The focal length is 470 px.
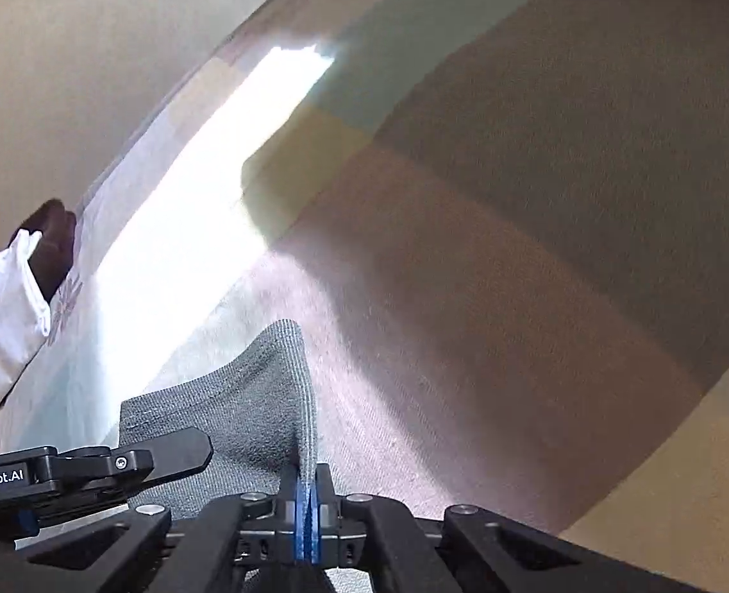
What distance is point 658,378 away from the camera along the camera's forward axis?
137 mm

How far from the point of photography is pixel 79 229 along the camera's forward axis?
70.3 centimetres

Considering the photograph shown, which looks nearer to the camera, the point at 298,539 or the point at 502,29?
the point at 298,539

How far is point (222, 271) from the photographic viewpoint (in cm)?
32.7

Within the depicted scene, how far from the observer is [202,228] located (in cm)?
38.2

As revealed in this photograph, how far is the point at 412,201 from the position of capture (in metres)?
0.247

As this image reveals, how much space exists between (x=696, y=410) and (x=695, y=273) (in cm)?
5.1

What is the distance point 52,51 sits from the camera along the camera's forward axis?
3.343ft

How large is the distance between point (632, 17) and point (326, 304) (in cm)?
25.6

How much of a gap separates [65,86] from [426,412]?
1419 millimetres

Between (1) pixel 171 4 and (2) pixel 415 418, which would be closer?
(2) pixel 415 418

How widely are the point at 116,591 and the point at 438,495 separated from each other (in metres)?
0.128

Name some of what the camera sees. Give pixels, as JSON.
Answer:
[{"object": "grey knitted garment", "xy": [252, 412]}]

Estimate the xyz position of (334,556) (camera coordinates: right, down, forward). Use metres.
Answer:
(-0.005, 0.055, 0.091)

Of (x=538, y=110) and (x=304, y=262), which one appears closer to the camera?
(x=538, y=110)

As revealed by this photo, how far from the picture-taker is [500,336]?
0.181 metres

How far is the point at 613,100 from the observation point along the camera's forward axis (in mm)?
202

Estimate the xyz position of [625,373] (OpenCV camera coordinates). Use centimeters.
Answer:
(9.0, 2.3, 14.5)
